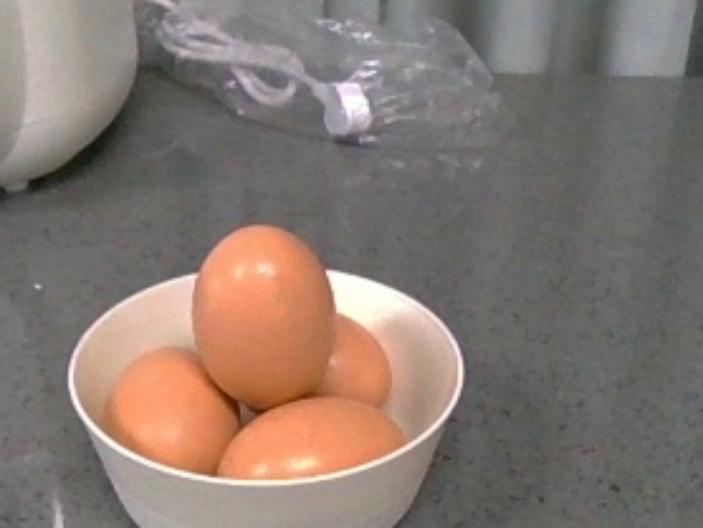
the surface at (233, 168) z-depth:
57 centimeters
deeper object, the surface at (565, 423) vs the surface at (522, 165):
the surface at (522, 165)
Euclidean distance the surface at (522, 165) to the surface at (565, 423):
25 centimeters
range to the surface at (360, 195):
54 centimeters
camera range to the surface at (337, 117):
60 centimeters
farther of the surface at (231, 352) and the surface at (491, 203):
the surface at (491, 203)
